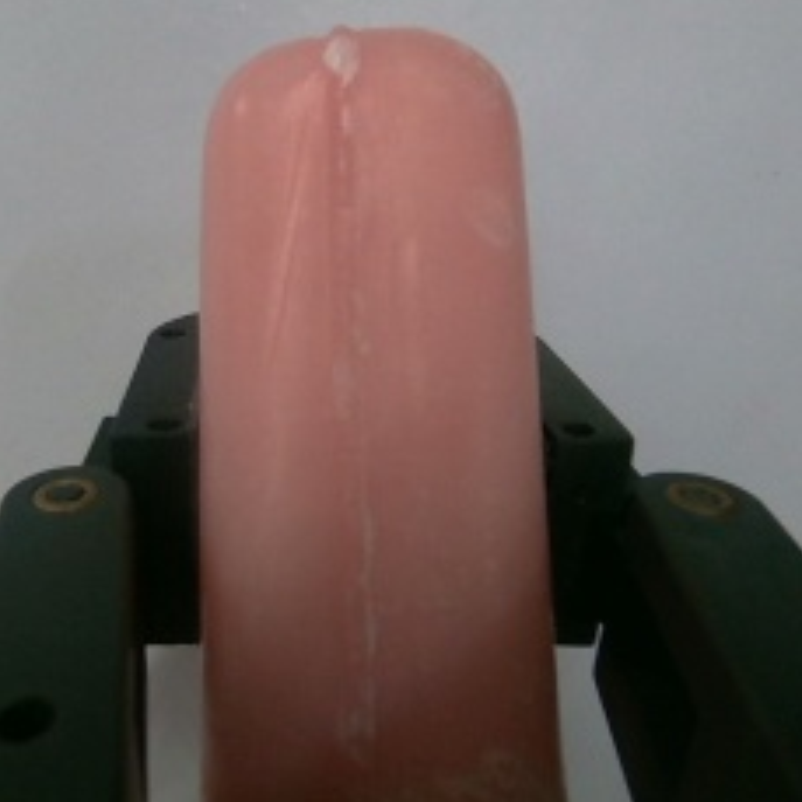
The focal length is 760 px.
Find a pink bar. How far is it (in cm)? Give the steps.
Location: (376, 537)
Endpoints: (200, 424), (537, 420)
Size in the image = √((537 − 200)² + (424 − 420)²) = 337 px
True size ≈ 3.3 cm
Depth = focal length × true size / size in the image = 760 × 3.3 / 337 = 7.4 cm
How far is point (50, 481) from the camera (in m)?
0.08
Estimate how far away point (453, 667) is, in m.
0.07
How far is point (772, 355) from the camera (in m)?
0.12
